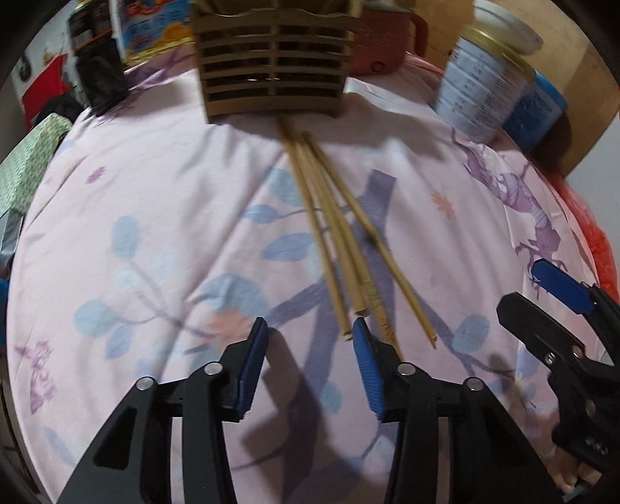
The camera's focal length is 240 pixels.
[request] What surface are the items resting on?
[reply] A pink patterned tablecloth
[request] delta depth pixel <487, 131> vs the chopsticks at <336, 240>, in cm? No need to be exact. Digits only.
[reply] 9
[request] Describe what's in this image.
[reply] A black gripper with blue-padded fingers reaches toward several thin wooden sticks in front of a slatted brown basket, with containers in the background.
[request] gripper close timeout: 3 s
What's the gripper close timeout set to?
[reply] The gripper close timeout is 3 s.
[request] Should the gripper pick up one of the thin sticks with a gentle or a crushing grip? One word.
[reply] Gentle
